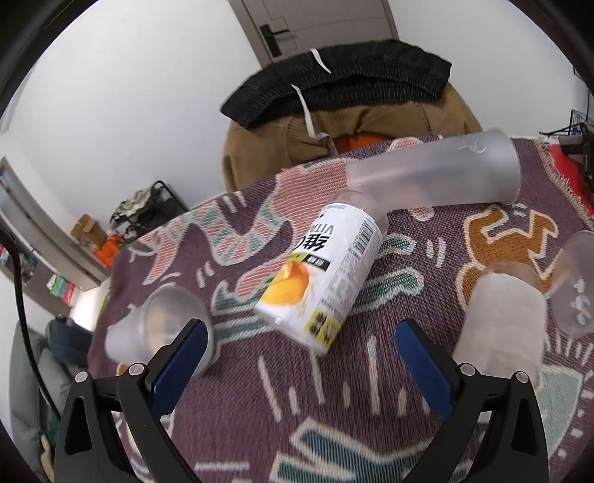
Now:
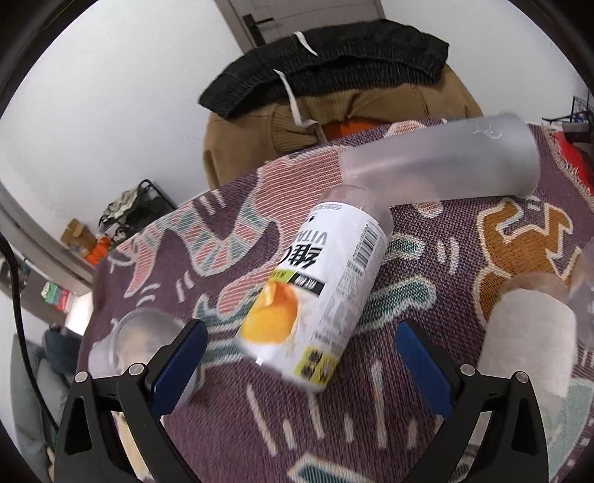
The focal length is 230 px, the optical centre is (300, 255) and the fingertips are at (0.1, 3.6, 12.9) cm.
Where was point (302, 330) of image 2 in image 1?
[311, 296]
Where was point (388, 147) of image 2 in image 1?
[388, 160]
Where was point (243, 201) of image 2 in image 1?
[262, 202]
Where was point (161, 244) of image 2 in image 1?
[184, 237]
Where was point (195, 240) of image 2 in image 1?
[216, 234]
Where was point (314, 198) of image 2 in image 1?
[324, 202]
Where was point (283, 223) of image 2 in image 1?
[297, 222]
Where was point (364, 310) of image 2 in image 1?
[361, 291]
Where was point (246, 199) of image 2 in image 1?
[265, 200]
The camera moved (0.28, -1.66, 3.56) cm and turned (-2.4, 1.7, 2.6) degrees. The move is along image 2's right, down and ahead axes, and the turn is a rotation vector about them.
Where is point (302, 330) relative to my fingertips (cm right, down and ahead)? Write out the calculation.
Same point in image 1: (311, 296)
Lens distortion: small
Corrected for the turn = (311, 296) rotated by (2.4, -1.7, -2.6) degrees = (306, 286)
Shift in y = 286 - 330 = -44 px
Pixels from centre = 286 - 255 = 31 px
Depth = (focal length × move down - pixels from centre × move ahead) / shift = (230 × (-1.66) - 31 × 3.56) / (-44) = (-381.8 - 110.36) / (-44) = -492.16 / (-44) = 11.2 cm
Right of the camera = (x - centre x) × depth / focal length = (302 - 300) × 11.2 / 230 = 0.1 cm
Down from the camera = (y - centre y) × depth / focal length = (330 - 255) × 11.2 / 230 = 3.7 cm
From the fingertips = (right, down, depth) - fingertips = (0.1, 3.7, 11.2) - (0.1, 3.6, 12.9) = (0.0, 0.1, -1.7) cm
If I closed now, would that point be between the fingertips? yes
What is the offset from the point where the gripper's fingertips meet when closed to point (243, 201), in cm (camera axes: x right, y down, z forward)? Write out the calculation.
Same point in image 1: (262, 202)
Lens distortion: small
Corrected for the turn = (262, 202) rotated by (2.4, -1.7, -2.6) degrees = (252, 193)
Shift in x = 252 - 243 = 9 px, too small to triangulate
Depth ≈ 23.5 cm
Right of the camera ≈ -6.1 cm
Down from the camera ≈ -5.8 cm
From the fingertips = (right, down, depth) - fingertips = (-6.1, -5.8, 23.5) - (0.1, 3.6, 12.9) = (-6.2, -9.4, 10.6) cm
If I closed now, would that point be between the fingertips? no
